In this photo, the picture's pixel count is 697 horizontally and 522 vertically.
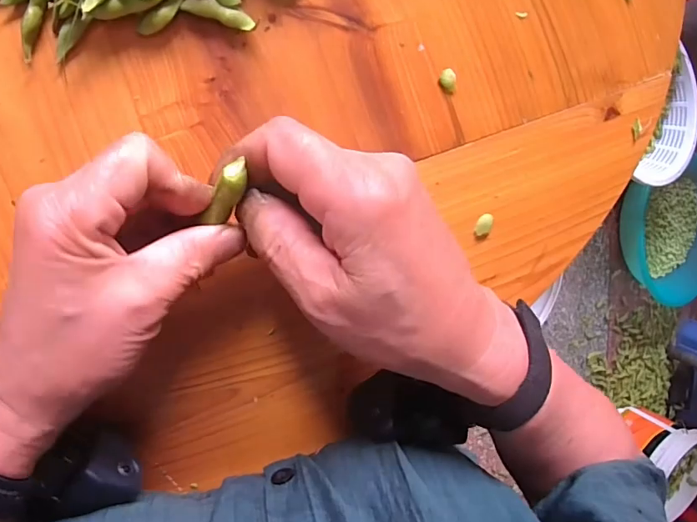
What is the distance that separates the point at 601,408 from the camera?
0.267 metres

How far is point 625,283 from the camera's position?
53.63 inches

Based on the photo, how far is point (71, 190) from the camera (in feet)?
0.508

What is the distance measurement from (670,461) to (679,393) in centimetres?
43.5

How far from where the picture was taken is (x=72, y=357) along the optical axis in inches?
6.20

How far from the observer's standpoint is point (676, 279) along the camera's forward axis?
4.590 ft

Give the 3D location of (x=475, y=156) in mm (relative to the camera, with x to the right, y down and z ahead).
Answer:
(73, -58, 279)

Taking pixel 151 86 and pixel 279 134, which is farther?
pixel 151 86

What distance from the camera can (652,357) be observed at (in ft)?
4.736

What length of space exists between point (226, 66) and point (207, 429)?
0.631 feet

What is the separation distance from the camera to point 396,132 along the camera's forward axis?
0.263 m

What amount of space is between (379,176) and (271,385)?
0.141m

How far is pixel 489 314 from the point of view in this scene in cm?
21.3

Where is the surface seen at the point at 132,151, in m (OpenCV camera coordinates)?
(-0.075, -0.039, 0.167)

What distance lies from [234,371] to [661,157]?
1.234 meters

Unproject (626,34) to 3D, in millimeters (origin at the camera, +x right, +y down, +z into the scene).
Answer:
(208, -157, 304)

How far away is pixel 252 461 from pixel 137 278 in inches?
5.90

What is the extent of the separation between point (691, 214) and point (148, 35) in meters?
1.599

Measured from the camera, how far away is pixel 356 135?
0.257 meters
